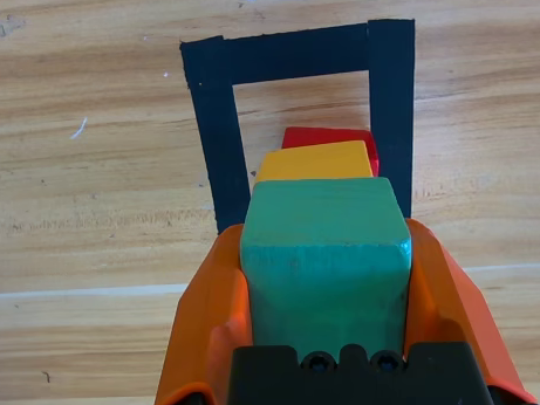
<question>How much distance separates the camera from the green cube at [323, 262]? Answer in inches.</question>
<answer>4.3 in</answer>
<question>Could you check if point [292, 41] is closer to the camera than 20 in? Return a boolean.</question>
<answer>True</answer>
<question>Which of point [445, 221] and point [264, 340] is at the front, depth-wise?</question>
<answer>Point [264, 340]</answer>
<question>What's the distance from my viewpoint to point [388, 228]? Answer in inches.</question>
<answer>4.4 in</answer>
<question>Find the depth of point [220, 29]. Answer in inches.</question>
<answer>8.0 in</answer>
<question>More than 6 in between the camera and point [298, 134]? Return a boolean.</question>
<answer>True</answer>
